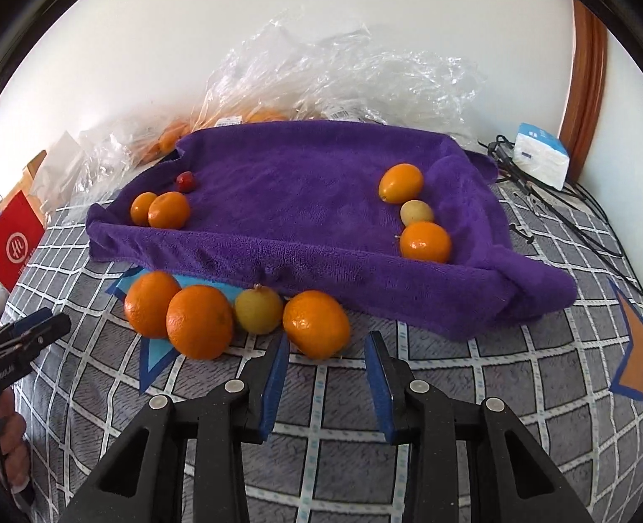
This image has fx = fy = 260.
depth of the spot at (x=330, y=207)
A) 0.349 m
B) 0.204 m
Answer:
B
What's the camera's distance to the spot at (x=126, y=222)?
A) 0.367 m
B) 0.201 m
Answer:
B
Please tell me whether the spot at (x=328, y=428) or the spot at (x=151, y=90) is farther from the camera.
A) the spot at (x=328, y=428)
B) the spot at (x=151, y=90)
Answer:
B
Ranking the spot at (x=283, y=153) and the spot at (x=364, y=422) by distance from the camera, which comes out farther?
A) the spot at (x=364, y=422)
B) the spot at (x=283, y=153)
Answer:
B
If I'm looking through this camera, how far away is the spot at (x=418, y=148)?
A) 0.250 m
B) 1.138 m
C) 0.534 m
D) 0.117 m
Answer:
A
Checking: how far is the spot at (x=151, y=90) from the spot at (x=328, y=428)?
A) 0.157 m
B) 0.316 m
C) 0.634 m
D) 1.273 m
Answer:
C
